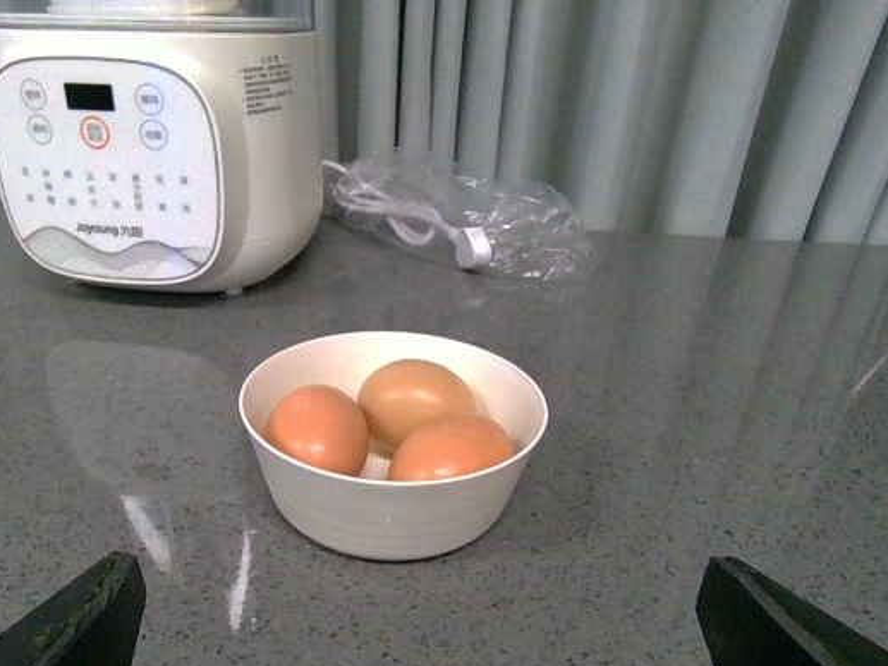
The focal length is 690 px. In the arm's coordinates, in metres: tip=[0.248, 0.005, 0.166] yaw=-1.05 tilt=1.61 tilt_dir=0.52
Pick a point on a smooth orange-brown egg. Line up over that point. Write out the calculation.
Smooth orange-brown egg: pixel (407, 393)
Spot straight below the gripper: below the picture
Error right in the picture ≈ 0.013 m
Error up in the picture ≈ 0.175 m
Picture right, in the arm's axes = (cos(yaw), sin(yaw)) = (cos(-1.05), sin(-1.05)) = (0.498, -0.867)
Picture up, in the arm's axes = (-sin(yaw), cos(yaw)) = (0.867, 0.498)
Move = error right * picture right + error up * picture up = 0.013 * (0.498, -0.867) + 0.175 * (0.867, 0.498) = (0.158, 0.076) m
New position = tip + move = (0.248, 0.005) + (0.158, 0.076) = (0.406, 0.081) m
Length of the move = sqrt(0.158^2 + 0.076^2) = 0.175 m
Lined up already (within 0.02 m)? 0.175 >= 0.02, so no
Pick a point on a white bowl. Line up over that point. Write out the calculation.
White bowl: pixel (370, 515)
Spot straight below the gripper: below the picture
Error right in the picture ≈ -0.004 m
Error up in the picture ≈ 0.108 m
Picture right, in the arm's axes = (cos(yaw), sin(yaw)) = (cos(-1.05), sin(-1.05)) = (0.498, -0.867)
Picture up, in the arm's axes = (-sin(yaw), cos(yaw)) = (0.867, 0.498)
Move = error right * picture right + error up * picture up = -0.004 * (0.498, -0.867) + 0.108 * (0.867, 0.498) = (0.092, 0.057) m
New position = tip + move = (0.248, 0.005) + (0.092, 0.057) = (0.340, 0.062) m
Length of the move = sqrt(0.092^2 + 0.057^2) = 0.108 m
Lined up already (within 0.02 m)? 0.108 >= 0.02, so no
